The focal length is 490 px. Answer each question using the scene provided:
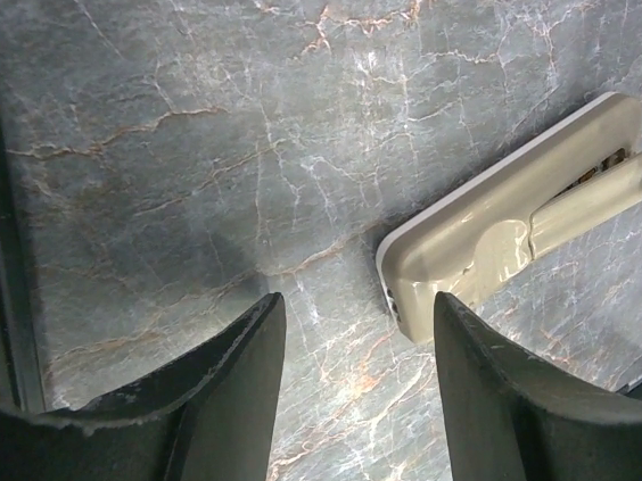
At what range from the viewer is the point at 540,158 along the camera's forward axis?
0.169 meters

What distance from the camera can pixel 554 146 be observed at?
0.172 meters

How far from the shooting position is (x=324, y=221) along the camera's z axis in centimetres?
15.5

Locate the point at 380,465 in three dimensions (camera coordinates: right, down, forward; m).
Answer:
(0.029, 0.110, 0.237)

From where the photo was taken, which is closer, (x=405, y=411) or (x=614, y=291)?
(x=405, y=411)

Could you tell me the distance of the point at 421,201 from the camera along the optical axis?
0.173 m

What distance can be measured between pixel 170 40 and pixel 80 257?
5.5cm

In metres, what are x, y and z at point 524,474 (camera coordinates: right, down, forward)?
(0.027, 0.031, 0.062)

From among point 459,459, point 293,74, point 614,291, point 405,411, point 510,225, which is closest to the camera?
point 459,459

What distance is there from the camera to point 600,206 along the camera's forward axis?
0.180 metres

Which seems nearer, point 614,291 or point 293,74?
point 293,74

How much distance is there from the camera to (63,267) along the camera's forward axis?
0.122 meters

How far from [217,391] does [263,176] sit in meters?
0.070

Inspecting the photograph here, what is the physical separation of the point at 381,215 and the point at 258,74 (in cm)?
6.4

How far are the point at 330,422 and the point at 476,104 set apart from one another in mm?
136

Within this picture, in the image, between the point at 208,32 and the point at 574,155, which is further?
the point at 574,155

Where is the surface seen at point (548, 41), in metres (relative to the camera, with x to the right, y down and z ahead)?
(0.082, -0.072, 0.170)

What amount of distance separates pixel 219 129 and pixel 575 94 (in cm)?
14.8

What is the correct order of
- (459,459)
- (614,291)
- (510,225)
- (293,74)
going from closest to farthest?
(459,459) → (293,74) → (510,225) → (614,291)

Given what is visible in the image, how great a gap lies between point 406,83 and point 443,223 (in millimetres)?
46

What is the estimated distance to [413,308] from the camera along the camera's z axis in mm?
167

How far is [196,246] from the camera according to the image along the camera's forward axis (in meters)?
0.136

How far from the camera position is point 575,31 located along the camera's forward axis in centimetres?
17.5
